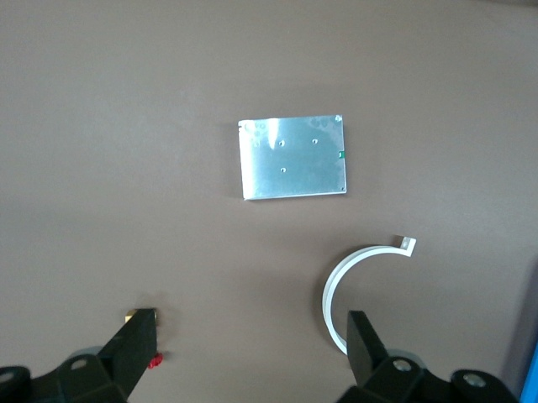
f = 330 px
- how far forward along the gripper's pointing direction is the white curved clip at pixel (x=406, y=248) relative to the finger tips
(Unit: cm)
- 27.0 centimeters.
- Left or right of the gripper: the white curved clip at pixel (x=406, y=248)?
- My answer: right.
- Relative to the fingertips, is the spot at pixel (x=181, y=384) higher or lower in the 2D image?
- In the 2D image, the spot at pixel (x=181, y=384) appears lower than the fingertips.
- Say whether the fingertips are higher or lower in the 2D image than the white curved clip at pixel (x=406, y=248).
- The fingertips are lower in the 2D image.
